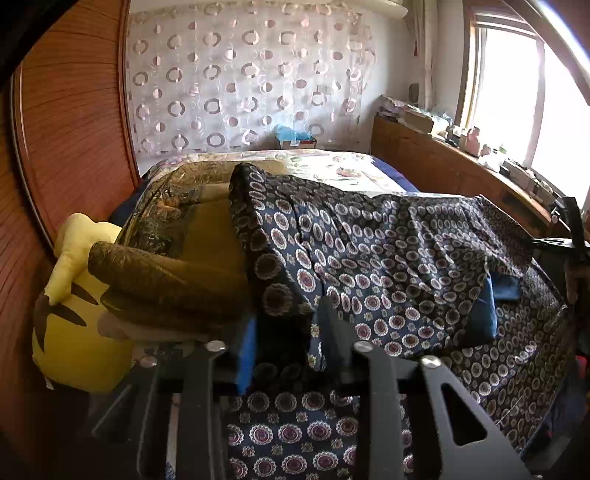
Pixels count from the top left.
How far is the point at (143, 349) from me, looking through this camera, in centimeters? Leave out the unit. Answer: 14
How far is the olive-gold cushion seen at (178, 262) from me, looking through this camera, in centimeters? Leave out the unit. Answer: 14
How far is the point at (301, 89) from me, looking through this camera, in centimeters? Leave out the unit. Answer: 158
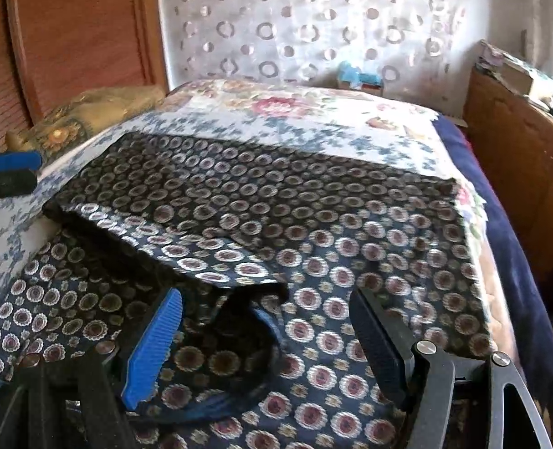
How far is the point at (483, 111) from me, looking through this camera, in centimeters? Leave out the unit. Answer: 136
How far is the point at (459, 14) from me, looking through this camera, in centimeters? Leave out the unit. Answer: 120
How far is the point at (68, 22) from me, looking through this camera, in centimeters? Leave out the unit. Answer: 60
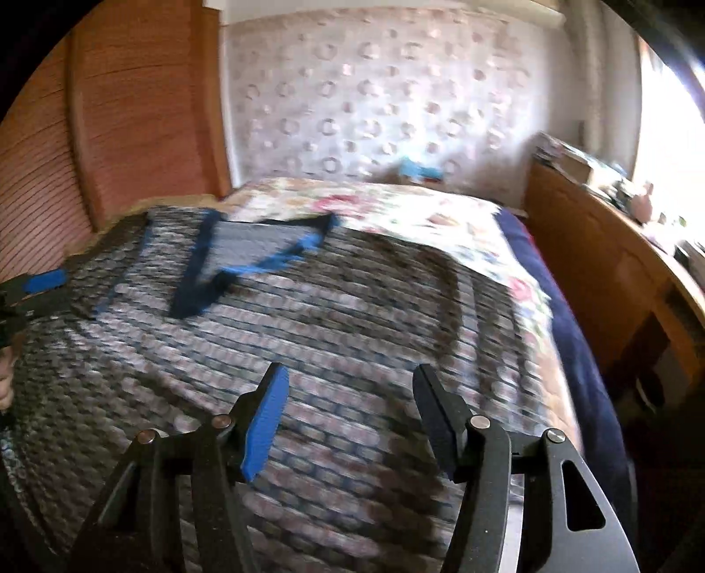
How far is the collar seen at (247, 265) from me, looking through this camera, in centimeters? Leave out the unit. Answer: 29
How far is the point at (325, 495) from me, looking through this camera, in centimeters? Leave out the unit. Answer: 13
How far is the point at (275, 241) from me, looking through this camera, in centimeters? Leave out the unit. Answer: 34
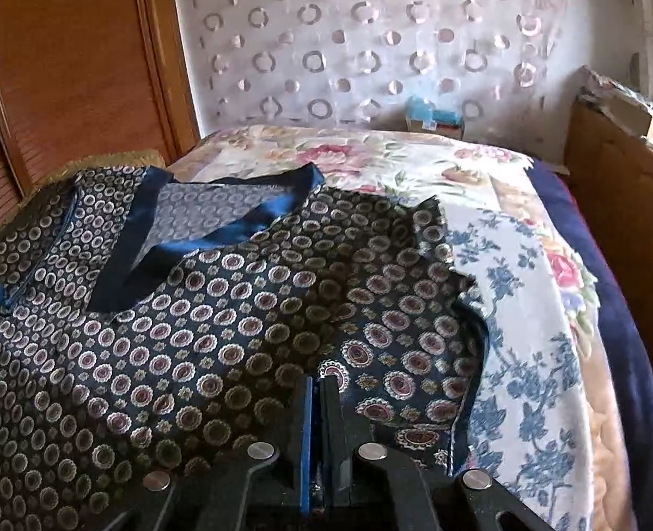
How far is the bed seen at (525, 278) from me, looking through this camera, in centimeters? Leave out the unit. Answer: 22
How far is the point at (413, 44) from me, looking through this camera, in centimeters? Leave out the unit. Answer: 152
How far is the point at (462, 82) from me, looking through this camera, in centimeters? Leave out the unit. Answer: 157
